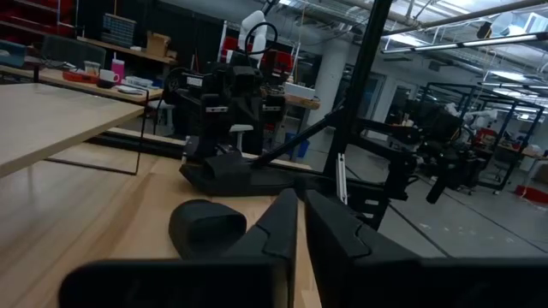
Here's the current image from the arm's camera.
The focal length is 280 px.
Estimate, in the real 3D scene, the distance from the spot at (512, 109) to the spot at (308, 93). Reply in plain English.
The real-world distance between the spot at (512, 109) and the spot at (308, 93) is approximately 3523mm.

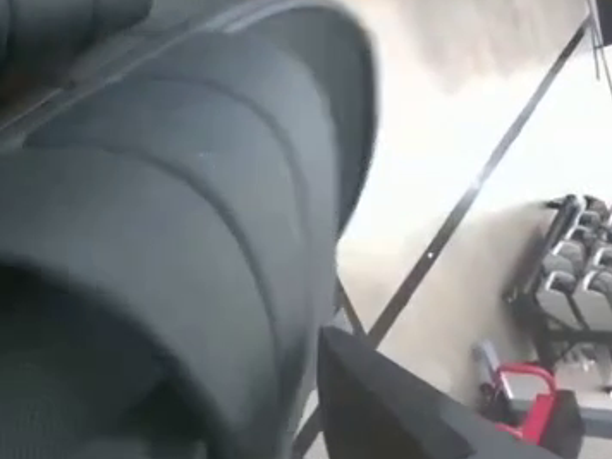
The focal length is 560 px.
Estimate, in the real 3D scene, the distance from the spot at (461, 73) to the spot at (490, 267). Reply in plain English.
The real-world distance between the spot at (461, 73) and the spot at (490, 267) is approximately 873mm.

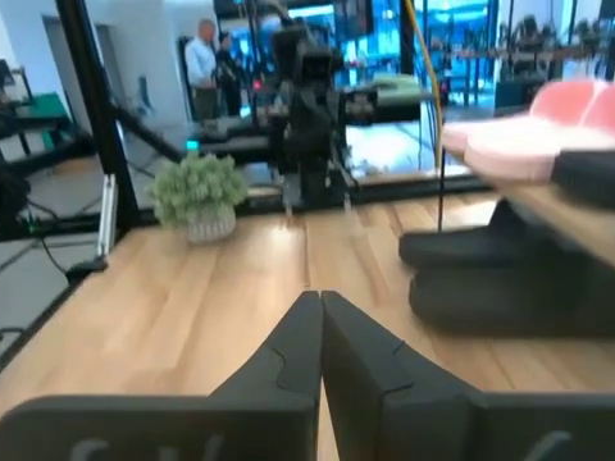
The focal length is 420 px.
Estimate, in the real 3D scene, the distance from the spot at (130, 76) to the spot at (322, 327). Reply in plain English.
The real-world distance between the spot at (130, 76) and the spot at (322, 327) is approximately 5058mm.

